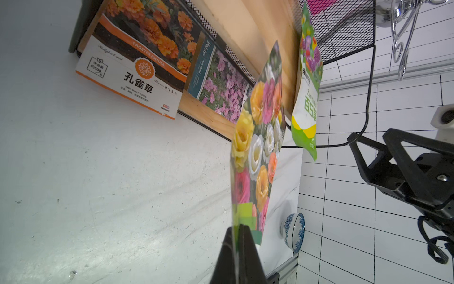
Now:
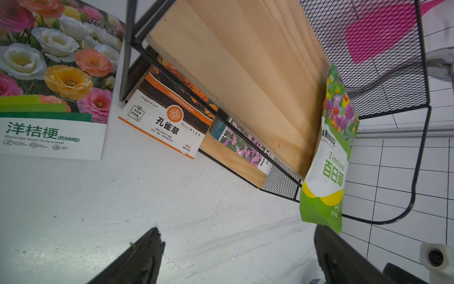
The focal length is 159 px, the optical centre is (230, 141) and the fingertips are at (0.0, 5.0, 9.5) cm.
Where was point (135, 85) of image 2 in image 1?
[87, 31]
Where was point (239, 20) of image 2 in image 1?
out of view
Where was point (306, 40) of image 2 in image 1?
out of view
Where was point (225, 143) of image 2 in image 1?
[203, 101]
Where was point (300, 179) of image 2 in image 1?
[286, 119]
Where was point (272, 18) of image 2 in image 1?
out of view
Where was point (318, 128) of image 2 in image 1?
[296, 68]
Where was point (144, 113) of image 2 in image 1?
[107, 68]
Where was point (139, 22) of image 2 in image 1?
out of view
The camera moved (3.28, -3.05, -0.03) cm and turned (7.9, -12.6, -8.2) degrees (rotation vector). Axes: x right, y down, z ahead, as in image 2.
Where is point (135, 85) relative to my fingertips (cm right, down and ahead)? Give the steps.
Same point in image 1: (87, 31)
Lens distortion: small
Corrected for the turn = (87, 31) rotated by (-7.9, 12.6, 8.2) degrees = (160, 60)
Disparity in x = 160 - 135 = 25 px
Pixels from centre = 160 - 230 = -70 px
Depth = (focal length * move right - pixels from centre * move ahead) / disparity = (159 * 3.28 - (-70) * (-0.03)) / 25 = (521.52 - 2.1) / 25 = 519.42 / 25 = 20.8 cm
Right of the camera ~ -12.5 cm
Down from the camera ~ -6.9 cm
From the fingertips = (right, down, depth) - fingertips = (-12.5, -6.9, 20.8) - (0.0, 5.0, 9.5) = (-12.5, -11.9, 11.3) cm
Between the fingers? no
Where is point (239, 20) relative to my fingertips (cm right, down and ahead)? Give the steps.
Same point in image 1: out of view, so can't triangulate
Estimated depth ~ 11.7 cm
Right of the camera ~ 0.6 cm
Down from the camera ~ -8.3 cm
From the fingertips = (right, down, depth) - fingertips = (0.6, -8.3, 11.7) - (0.0, 5.0, 9.5) = (0.6, -13.3, 2.2) cm
Between the fingers? no
